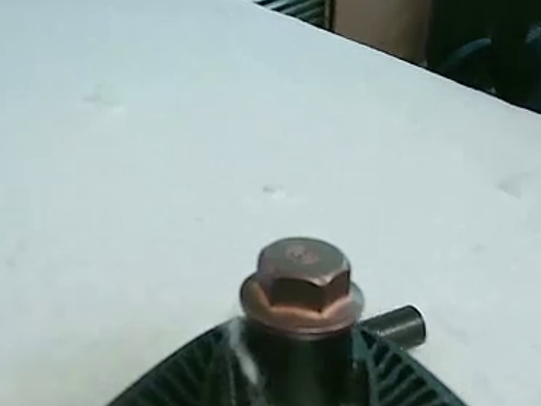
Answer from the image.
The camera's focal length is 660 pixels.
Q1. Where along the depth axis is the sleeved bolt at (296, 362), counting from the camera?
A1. 11.4 centimeters

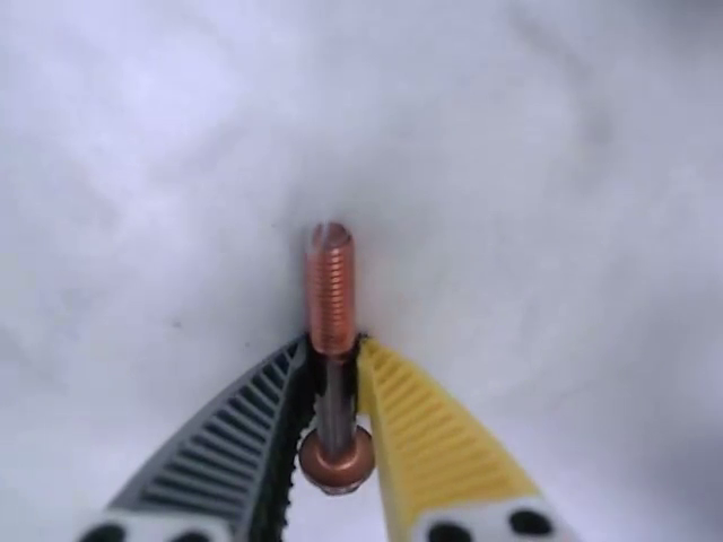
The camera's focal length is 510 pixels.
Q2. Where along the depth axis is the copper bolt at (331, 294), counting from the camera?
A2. 10.3 centimeters

